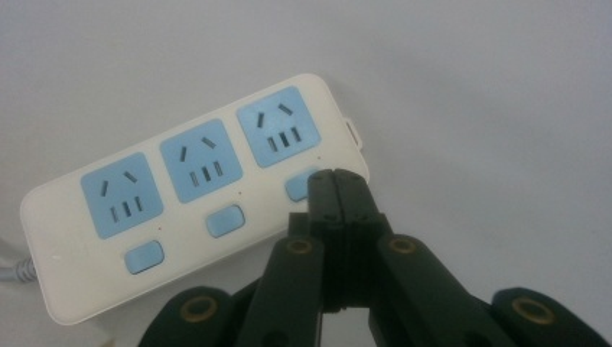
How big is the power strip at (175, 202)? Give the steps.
Actual size ≈ 16.6 cm
Endpoints: (35, 265), (349, 125)
Size in the image = √((349 - 35)² + (265 - 125)²) = 344 px
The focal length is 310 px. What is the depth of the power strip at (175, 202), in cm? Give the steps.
Distance = focal length · actual size / size in the image = 310 · 16.6 / 344 = 15.0 cm
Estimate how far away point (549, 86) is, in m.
0.19
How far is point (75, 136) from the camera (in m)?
0.19
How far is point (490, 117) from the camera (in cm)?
19.0
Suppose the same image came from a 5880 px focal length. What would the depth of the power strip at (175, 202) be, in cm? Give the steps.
Distance = focal length · actual size / size in the image = 5880 · 16.6 / 344 = 283.7 cm
